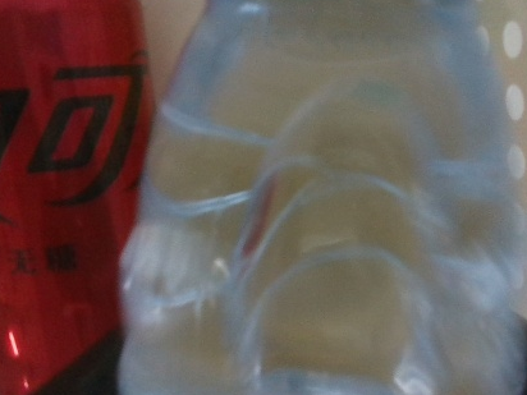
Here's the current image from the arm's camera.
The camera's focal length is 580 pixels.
Compute the x-y correction (tool frame, no approach) needed to point the gripper at the red can. Approximately 8 cm left and 2 cm up.
How far ahead of the fingertips is the red can, measured along the gripper's pointing direction? Around 6 cm to go.
